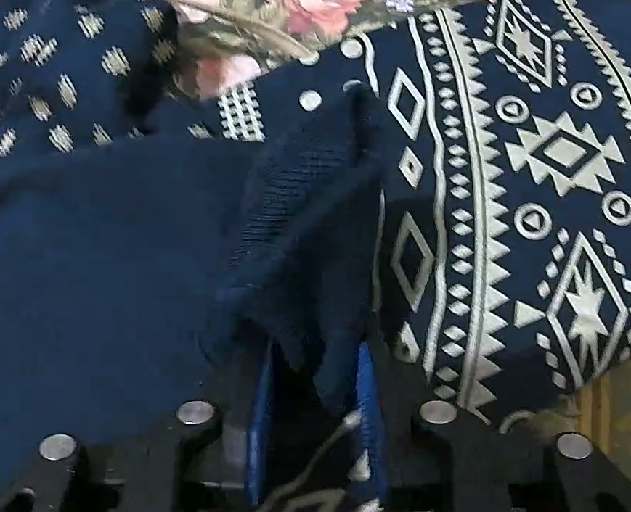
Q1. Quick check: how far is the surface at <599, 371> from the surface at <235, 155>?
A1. 0.128 m

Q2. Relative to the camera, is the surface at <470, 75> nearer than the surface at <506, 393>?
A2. no

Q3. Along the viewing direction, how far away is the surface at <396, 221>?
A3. 0.139 m

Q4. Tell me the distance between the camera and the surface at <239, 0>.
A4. 0.198 m

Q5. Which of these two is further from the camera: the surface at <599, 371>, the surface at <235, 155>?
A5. the surface at <235, 155>

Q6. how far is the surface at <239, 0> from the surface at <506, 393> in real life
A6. 0.210 m

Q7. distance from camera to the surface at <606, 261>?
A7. 0.113 m

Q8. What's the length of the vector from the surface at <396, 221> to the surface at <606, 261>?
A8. 0.068 m

